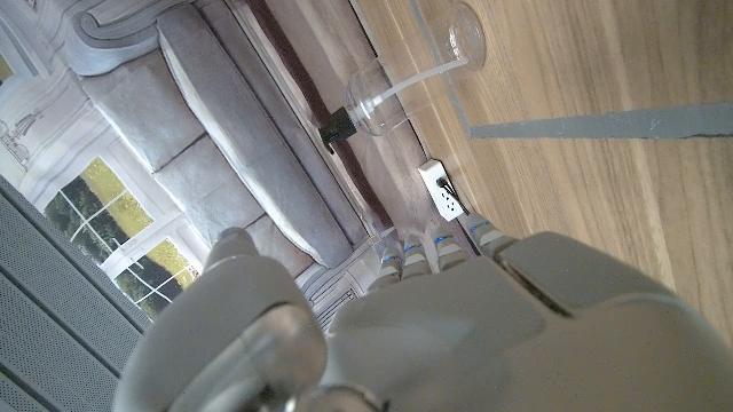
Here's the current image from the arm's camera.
### the depth at the dispenser bottle at pixel x=394, y=94? Roughly is fine.
Looks like 274mm.

### please estimate depth for the spot at pixel x=309, y=17
Roughly is fine.
Maybe 545mm.

### I'd like the distance from the camera to the spot at pixel x=151, y=313. Roughly is fine.
Approximately 631mm.

### Report the depth value at the spot at pixel x=289, y=256. Roughly is fine.
Estimated at 620mm.

### Can you estimate how far the spot at pixel x=470, y=104 is from the dispenser bottle at pixel x=394, y=94? Roughly is fine.
Close to 137mm.

